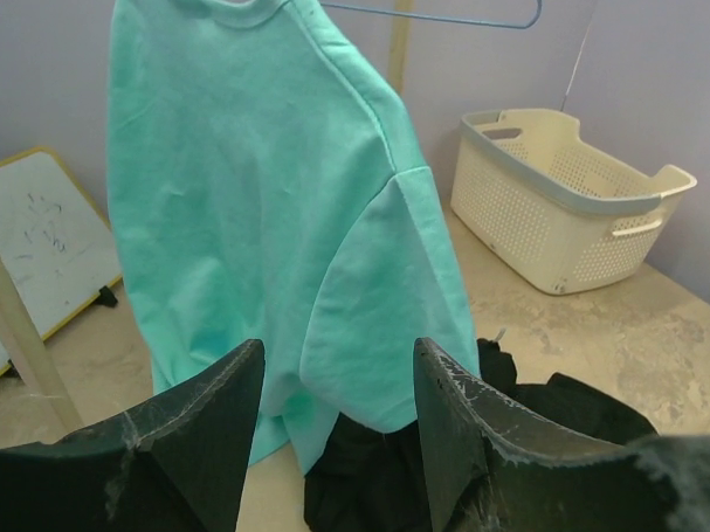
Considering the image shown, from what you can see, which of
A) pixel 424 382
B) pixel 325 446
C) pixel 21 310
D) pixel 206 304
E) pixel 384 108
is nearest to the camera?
pixel 424 382

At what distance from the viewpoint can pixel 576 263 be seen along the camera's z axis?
0.714m

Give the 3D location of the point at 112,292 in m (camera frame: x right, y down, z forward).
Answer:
(-0.362, 0.040, 0.683)

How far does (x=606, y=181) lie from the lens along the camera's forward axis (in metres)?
0.877

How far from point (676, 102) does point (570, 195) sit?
1.235 feet

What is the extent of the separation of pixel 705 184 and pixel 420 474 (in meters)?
0.744

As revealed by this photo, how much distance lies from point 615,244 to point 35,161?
868mm

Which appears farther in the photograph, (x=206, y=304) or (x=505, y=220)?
(x=505, y=220)

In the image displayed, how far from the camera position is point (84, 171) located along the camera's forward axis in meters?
0.699

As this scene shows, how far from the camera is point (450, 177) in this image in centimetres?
101.9

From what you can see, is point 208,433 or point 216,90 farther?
point 216,90

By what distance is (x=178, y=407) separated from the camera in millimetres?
88

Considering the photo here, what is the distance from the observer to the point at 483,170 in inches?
32.32

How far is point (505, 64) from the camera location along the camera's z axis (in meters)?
0.914

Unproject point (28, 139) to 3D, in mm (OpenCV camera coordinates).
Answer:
(-462, -179, 647)

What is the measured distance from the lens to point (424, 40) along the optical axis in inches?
32.01

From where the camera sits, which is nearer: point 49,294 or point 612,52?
point 49,294

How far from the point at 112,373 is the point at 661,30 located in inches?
41.84

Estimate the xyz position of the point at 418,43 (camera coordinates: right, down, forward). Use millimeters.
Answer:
(113, -397, 810)

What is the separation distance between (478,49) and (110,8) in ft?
2.049

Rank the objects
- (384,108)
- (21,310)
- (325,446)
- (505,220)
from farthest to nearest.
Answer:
(505,220) → (325,446) → (21,310) → (384,108)

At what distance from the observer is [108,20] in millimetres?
612

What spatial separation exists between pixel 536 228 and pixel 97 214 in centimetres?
68.9
